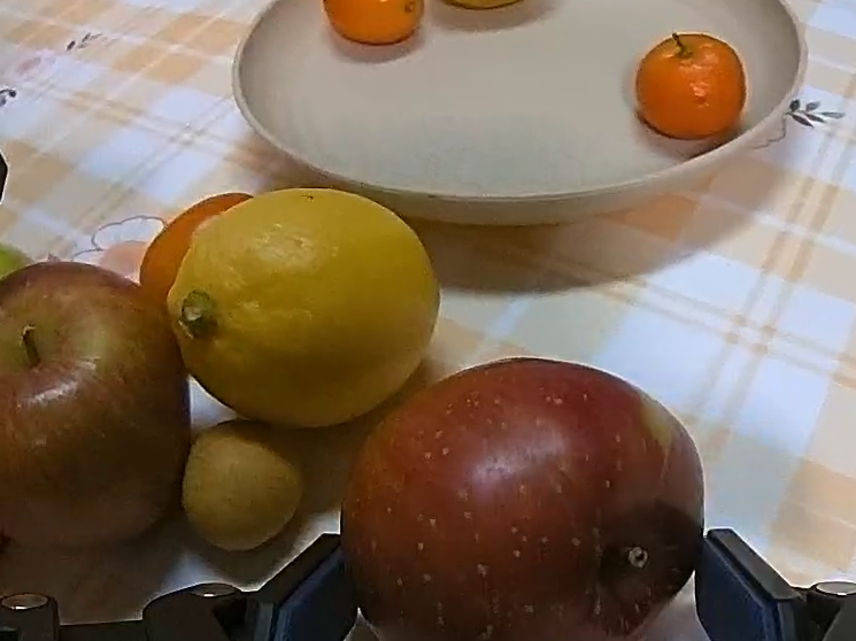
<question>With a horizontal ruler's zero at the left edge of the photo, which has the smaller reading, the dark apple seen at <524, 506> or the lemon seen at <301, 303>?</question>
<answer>the lemon</answer>
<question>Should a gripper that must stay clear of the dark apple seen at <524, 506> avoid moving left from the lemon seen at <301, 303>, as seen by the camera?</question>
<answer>no</answer>
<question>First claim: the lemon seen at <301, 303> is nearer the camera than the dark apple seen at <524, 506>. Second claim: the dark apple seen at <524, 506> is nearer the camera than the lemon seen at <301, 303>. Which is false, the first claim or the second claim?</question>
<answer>the first claim</answer>
